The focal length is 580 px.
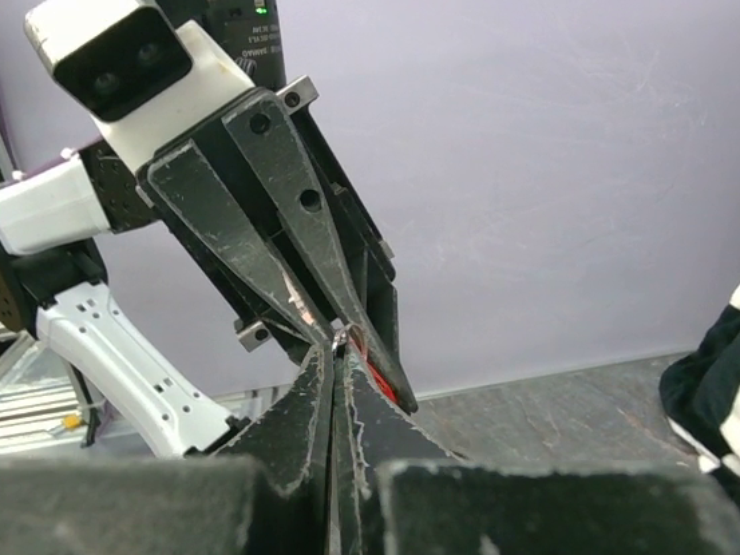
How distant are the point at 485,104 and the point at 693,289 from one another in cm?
39.4

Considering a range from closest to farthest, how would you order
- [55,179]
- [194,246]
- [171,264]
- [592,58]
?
[194,246]
[55,179]
[592,58]
[171,264]

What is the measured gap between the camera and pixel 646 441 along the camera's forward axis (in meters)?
0.62

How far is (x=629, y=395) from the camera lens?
692 mm

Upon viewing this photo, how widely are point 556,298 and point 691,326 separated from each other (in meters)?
0.20

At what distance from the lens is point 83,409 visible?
0.78 meters

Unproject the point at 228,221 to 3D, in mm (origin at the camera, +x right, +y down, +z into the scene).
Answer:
(-51, -20, 204)

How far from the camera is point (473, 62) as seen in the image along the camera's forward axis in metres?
0.68

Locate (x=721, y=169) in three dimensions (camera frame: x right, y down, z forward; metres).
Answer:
(0.444, -0.136, 0.752)

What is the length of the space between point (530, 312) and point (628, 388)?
0.16m

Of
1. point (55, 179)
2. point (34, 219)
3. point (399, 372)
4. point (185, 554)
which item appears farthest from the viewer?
point (34, 219)

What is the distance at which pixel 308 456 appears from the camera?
0.08m

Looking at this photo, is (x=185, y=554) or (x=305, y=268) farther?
(x=305, y=268)

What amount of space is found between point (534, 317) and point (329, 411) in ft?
2.46

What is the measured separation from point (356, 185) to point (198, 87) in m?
0.52

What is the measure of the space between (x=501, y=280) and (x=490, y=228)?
0.248 ft

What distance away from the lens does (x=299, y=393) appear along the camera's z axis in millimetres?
105

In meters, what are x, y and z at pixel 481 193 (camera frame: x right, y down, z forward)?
(0.139, -0.106, 0.741)

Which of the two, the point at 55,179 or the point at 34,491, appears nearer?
the point at 34,491

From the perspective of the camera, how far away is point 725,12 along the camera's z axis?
26.94 inches

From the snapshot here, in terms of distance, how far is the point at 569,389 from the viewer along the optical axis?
28.36 inches

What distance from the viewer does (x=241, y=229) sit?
20.4 cm
